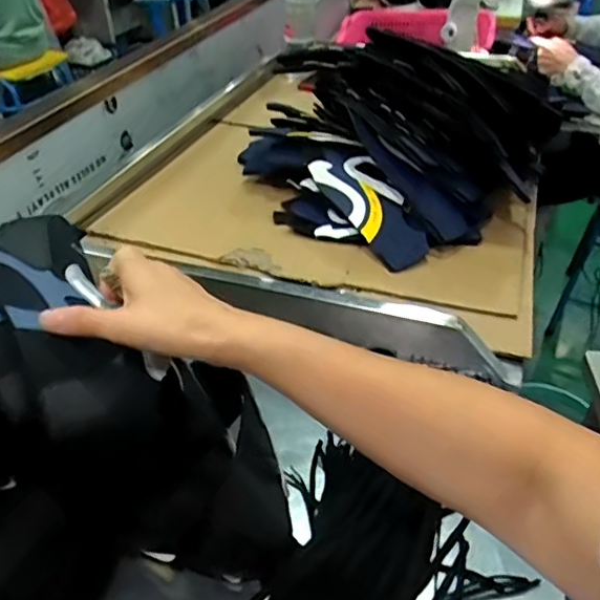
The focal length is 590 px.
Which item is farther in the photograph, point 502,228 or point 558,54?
point 558,54

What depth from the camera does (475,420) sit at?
35.0 centimetres

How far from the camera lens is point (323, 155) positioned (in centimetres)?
92.2

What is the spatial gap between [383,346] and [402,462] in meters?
0.321

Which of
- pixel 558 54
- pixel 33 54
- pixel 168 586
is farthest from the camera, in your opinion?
pixel 33 54

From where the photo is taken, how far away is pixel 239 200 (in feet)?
3.172

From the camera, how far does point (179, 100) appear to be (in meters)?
1.184

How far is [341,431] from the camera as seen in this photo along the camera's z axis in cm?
37.8

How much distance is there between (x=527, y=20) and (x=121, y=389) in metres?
1.765

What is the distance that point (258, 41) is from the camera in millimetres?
1468

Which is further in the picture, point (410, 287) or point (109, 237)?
point (109, 237)

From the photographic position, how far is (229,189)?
1.000 meters

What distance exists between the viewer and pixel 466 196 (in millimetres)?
842

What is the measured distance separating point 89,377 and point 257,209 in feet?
1.866

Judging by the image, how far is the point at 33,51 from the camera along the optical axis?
99.10 inches

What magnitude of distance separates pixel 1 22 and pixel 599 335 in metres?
2.424

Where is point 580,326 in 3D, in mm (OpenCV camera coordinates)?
(882, 84, 1832)

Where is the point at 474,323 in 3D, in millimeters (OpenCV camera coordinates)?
(218, 29, 728)

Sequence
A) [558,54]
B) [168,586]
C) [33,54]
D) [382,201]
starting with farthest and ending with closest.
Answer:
[33,54], [558,54], [382,201], [168,586]

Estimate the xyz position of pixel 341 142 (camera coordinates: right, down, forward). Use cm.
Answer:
(6.6, -25.1, 92.9)

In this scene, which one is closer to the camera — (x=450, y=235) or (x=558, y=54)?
(x=450, y=235)

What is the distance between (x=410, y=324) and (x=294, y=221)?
0.990ft

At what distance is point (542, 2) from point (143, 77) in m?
1.209
